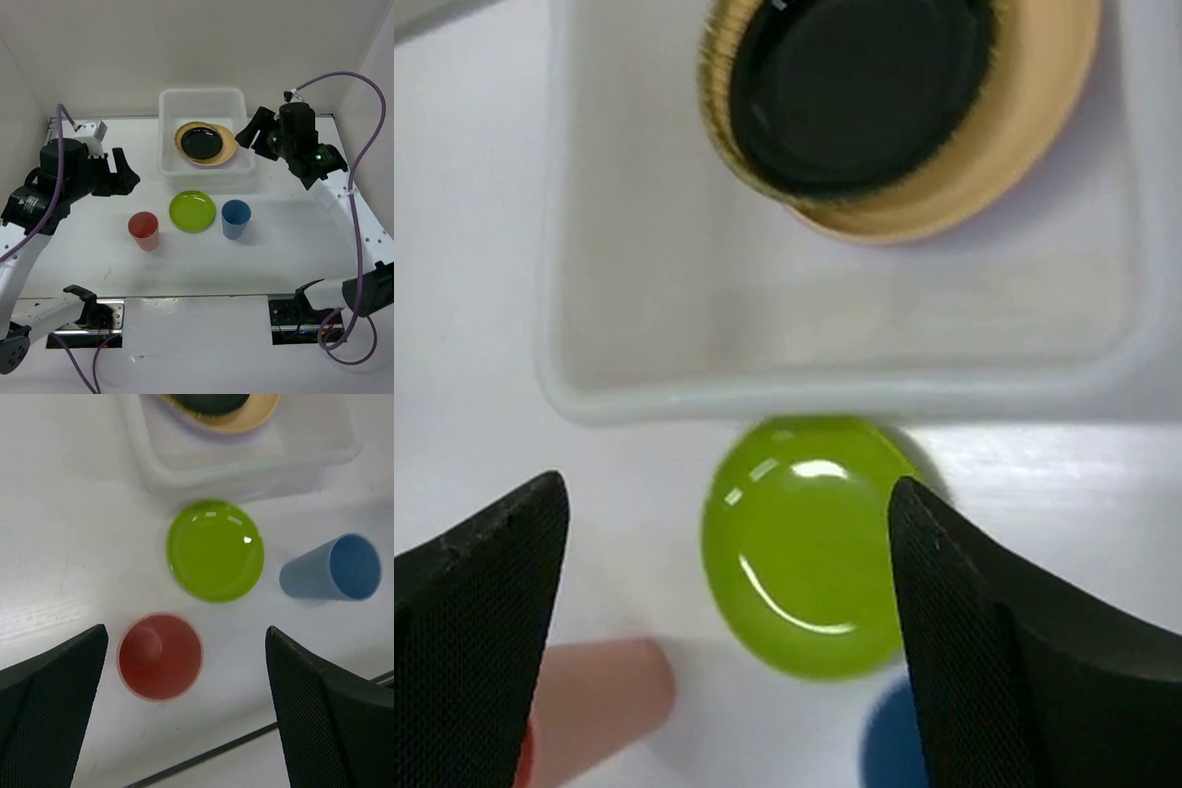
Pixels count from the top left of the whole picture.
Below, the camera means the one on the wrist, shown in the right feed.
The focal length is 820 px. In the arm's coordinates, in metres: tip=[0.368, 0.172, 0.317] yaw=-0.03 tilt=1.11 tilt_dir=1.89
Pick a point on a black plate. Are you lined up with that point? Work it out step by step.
Black plate: at (860, 57)
Where the gripper would land, going straight down: (1098, 495)
Gap right in the picture ≈ -0.100 m
Gap up in the picture ≈ 0.234 m
Picture right, in the arm's axes = (cos(yaw), sin(yaw)) = (cos(-0.03), sin(-0.03)) = (1.000, -0.030)
Picture up, in the arm's axes = (-sin(yaw), cos(yaw)) = (0.030, 1.000)
Move = gap right × picture right + gap up × picture up = -0.100 × (1.000, -0.030) + 0.234 × (0.030, 1.000) = (-0.093, 0.237) m
Target = tip + move = (0.368, 0.172) + (-0.093, 0.237) = (0.275, 0.409) m
Length of the move = √((-0.093)² + 0.237²) = 0.255 m
Lined up (within 0.02 m)? 0.255 ≥ 0.02, so no
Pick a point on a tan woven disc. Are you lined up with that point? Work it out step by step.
Tan woven disc: at (723, 77)
Where the gripper would land, going straight down: (1098, 495)
Gap right in the picture ≈ -0.186 m
Gap up in the picture ≈ 0.244 m
Picture right, in the arm's axes = (cos(yaw), sin(yaw)) = (cos(-0.03), sin(-0.03)) = (1.000, -0.030)
Picture up, in the arm's axes = (-sin(yaw), cos(yaw)) = (0.030, 1.000)
Move = gap right × picture right + gap up × picture up = -0.186 × (1.000, -0.030) + 0.244 × (0.030, 1.000) = (-0.179, 0.250) m
Target = tip + move = (0.368, 0.172) + (-0.179, 0.250) = (0.189, 0.422) m
Length of the move = √((-0.179)² + 0.250²) = 0.307 m
Lined up (within 0.02 m)? 0.307 ≥ 0.02, so no
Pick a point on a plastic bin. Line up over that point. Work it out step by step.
Plastic bin: at (577, 206)
Where the gripper would land, going straight down: (1098, 495)
Gap right in the picture ≈ -0.236 m
Gap up in the picture ≈ 0.154 m
Picture right, in the arm's axes = (cos(yaw), sin(yaw)) = (cos(-0.03), sin(-0.03)) = (1.000, -0.030)
Picture up, in the arm's axes = (-sin(yaw), cos(yaw)) = (0.030, 1.000)
Move = gap right × picture right + gap up × picture up = -0.236 × (1.000, -0.030) + 0.154 × (0.030, 1.000) = (-0.231, 0.161) m
Target = tip + move = (0.368, 0.172) + (-0.231, 0.161) = (0.137, 0.333) m
Length of the move = √((-0.231)² + 0.161²) = 0.282 m
Lined up before moving (within 0.02 m)? 0.282 ≥ 0.02, so no
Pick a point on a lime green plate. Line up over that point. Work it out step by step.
Lime green plate: at (806, 542)
Where the gripper would land, going straight down: (1098, 495)
Gap right in the picture ≈ -0.158 m
Gap up in the picture ≈ -0.029 m
Picture right, in the arm's axes = (cos(yaw), sin(yaw)) = (cos(-0.03), sin(-0.03)) = (1.000, -0.030)
Picture up, in the arm's axes = (-sin(yaw), cos(yaw)) = (0.030, 1.000)
Move = gap right × picture right + gap up × picture up = -0.158 × (1.000, -0.030) + (-0.029) × (0.030, 1.000) = (-0.159, -0.024) m
Target = tip + move = (0.368, 0.172) + (-0.159, -0.024) = (0.209, 0.148) m
Length of the move = √((-0.159)² + (-0.024)²) = 0.161 m
Lined up before moving (within 0.02 m)? 0.161 ≥ 0.02, so no
